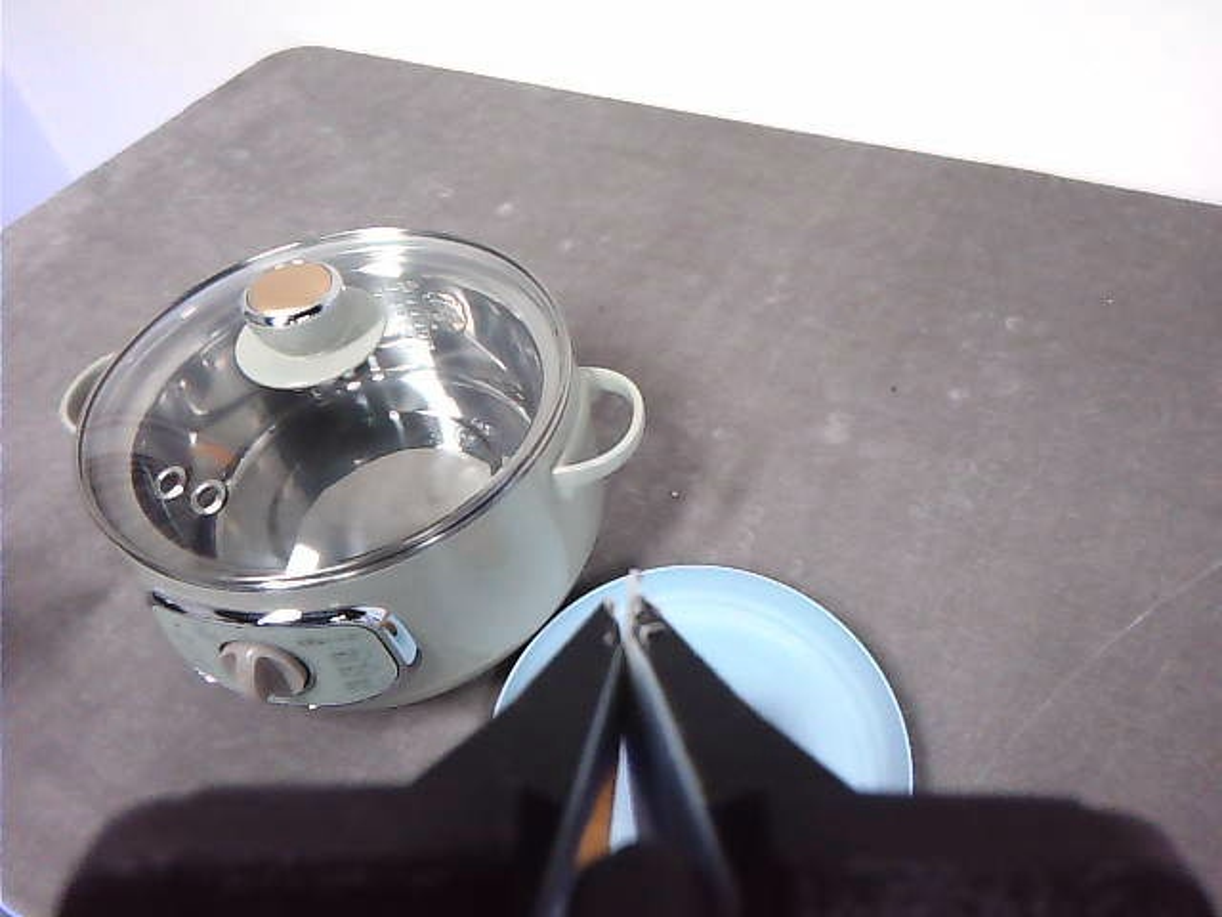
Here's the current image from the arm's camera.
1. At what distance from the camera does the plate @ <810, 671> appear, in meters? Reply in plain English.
The range from the camera to the plate @ <810, 671> is 0.445 m.
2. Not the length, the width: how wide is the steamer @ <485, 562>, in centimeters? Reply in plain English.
The steamer @ <485, 562> is roughly 24.2 cm across.
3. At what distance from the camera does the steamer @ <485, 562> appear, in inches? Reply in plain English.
From the lens, the steamer @ <485, 562> is about 15.7 in away.
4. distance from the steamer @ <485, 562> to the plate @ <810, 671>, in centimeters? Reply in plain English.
Taking depth into account, the steamer @ <485, 562> and the plate @ <810, 671> are 17.8 cm apart.
